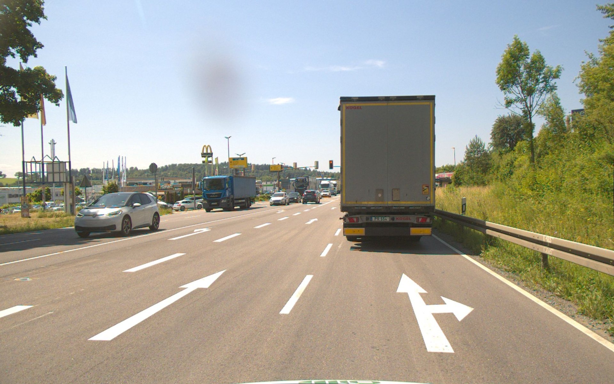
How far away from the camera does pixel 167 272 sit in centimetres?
1003

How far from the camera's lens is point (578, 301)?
7.23 meters

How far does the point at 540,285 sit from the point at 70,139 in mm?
40680

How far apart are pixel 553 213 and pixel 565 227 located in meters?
4.17

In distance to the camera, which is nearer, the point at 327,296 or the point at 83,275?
the point at 327,296

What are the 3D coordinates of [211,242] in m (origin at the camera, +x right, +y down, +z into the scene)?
(-3.12, 1.59, 16.06)

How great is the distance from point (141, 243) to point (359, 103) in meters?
7.74

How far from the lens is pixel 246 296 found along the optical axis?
7695 millimetres

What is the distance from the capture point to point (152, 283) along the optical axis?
887cm

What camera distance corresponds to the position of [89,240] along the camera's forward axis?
57.6 ft

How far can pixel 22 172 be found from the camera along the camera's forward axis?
3961 centimetres

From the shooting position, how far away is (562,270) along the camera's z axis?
841 centimetres

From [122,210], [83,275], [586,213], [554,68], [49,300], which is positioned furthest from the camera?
[554,68]

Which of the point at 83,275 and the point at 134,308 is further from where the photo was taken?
the point at 83,275

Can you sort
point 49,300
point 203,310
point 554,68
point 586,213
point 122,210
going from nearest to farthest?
point 203,310 < point 49,300 < point 586,213 < point 122,210 < point 554,68

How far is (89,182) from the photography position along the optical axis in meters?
32.9

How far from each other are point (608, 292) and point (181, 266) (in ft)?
25.9

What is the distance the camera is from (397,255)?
1306 cm

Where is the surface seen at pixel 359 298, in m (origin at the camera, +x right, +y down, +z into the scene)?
(0.68, 1.50, 7.43)

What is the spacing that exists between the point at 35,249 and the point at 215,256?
6.26 metres

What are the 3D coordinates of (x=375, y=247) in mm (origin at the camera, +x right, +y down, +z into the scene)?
(1804, 1573, 14557)

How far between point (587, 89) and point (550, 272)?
52935mm

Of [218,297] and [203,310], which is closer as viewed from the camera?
[203,310]
